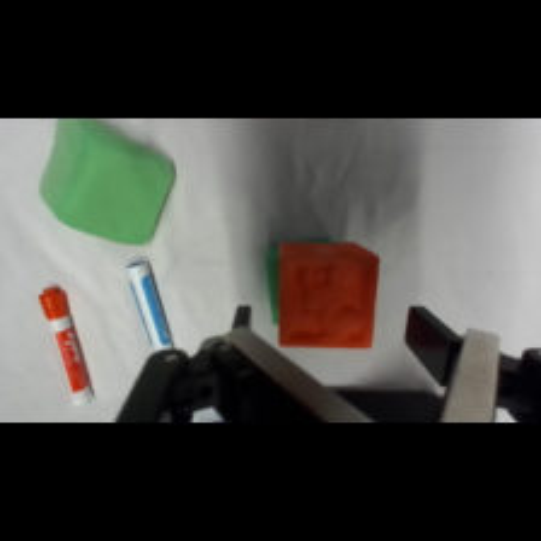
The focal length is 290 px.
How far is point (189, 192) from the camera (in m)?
0.245
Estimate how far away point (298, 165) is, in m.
0.236
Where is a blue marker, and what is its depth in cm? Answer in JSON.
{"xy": [141, 278], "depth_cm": 25.3}
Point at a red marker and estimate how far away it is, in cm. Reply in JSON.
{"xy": [54, 300], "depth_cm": 26.7}
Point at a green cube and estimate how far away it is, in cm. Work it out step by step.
Position in the image: (97, 182)
Endpoints: (88, 233), (120, 137)
Apparent size = sqrt((120 - 88)**2 + (233 - 137)**2) = 101 px
True size ~ 7.5 cm
Depth = focal length * true size / apparent size = 290 * 7.5 / 101 = 21.5 cm
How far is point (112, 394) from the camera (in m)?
0.303
